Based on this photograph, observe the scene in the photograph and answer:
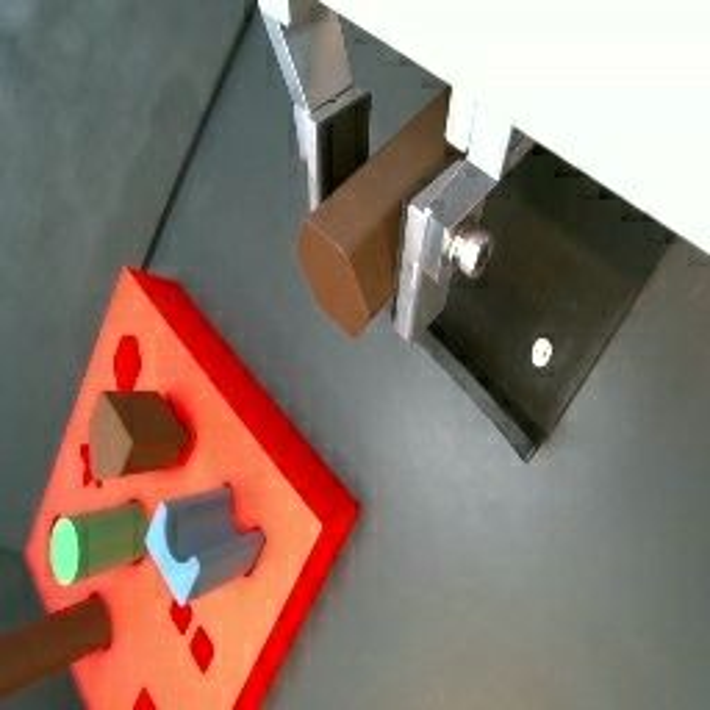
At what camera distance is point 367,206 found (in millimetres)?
132

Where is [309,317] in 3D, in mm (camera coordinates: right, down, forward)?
(-27, -22, 315)

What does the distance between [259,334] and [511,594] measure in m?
0.218

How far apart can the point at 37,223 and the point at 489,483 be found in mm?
394

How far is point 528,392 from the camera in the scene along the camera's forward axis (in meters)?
0.236

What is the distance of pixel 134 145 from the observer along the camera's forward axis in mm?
365

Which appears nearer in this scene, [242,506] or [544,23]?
[544,23]

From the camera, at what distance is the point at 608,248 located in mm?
217

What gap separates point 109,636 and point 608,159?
0.386 meters

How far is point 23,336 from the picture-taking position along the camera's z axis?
396 mm

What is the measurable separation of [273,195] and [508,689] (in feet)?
0.960

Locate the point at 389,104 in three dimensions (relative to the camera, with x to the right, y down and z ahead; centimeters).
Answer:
(2.9, -12.9, 29.2)

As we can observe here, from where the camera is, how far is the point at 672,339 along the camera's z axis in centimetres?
21.2

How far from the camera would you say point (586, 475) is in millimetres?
227

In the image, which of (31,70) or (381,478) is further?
(31,70)

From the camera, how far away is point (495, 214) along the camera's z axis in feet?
0.818

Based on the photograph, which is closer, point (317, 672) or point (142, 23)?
point (317, 672)

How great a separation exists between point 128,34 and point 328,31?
0.968ft

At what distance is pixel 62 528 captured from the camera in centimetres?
27.9

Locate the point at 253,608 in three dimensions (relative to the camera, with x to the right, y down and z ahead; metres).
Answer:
(-0.057, 0.115, 0.265)

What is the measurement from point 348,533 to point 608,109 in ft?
0.848

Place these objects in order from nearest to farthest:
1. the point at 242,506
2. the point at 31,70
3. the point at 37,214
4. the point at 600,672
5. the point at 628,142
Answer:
the point at 628,142
the point at 600,672
the point at 242,506
the point at 31,70
the point at 37,214

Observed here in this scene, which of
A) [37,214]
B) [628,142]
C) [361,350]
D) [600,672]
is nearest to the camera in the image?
[628,142]
